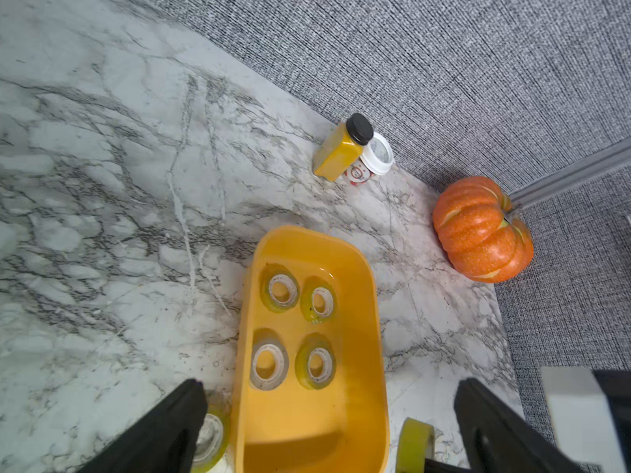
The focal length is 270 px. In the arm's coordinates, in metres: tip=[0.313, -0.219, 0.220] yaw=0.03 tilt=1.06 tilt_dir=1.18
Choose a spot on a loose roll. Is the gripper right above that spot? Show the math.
Loose roll: pixel (211, 434)
Going straight down, the gripper lands at: (194, 384)
Offset right in the image ~ 0.023 m
Offset up in the image ~ -0.038 m
Image right, in the arm's axes = (cos(yaw), sin(yaw)) = (cos(0.03), sin(0.03)) = (1.000, 0.030)
Image up, in the arm's axes = (-sin(yaw), cos(yaw)) = (-0.030, 1.000)
Move = offset right * image right + offset up * image up = 0.023 * (1.000, 0.030) + (-0.038) * (-0.030, 1.000) = (0.024, -0.037) m
Goal = tip + move = (0.313, -0.219) + (0.024, -0.037) = (0.337, -0.256) m
Distance to move = sqrt(0.024**2 + (-0.037)**2) = 0.044 m
Lined up (within 0.02 m)? 0.044 >= 0.02, so no
